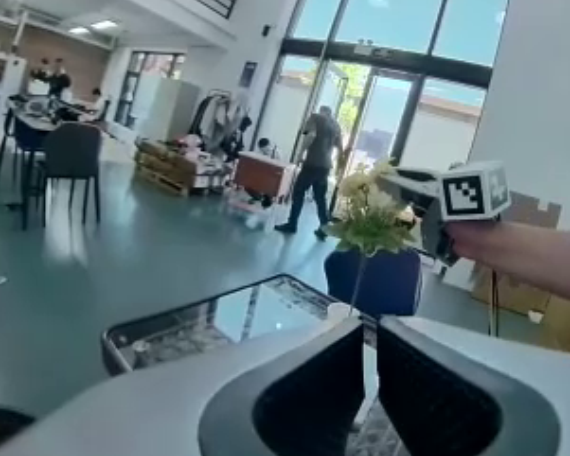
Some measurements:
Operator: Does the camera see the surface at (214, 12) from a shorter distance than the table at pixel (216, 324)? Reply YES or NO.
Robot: NO.
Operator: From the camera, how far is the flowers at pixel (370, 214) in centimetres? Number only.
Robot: 44
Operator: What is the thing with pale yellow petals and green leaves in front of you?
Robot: It is a bunch of flowers.
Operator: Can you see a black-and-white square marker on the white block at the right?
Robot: Yes, you can.
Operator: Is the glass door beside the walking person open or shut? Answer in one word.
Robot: Open
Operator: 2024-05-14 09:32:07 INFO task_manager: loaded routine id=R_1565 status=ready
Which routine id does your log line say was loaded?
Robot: The log line says routine R_1565 was loaded.
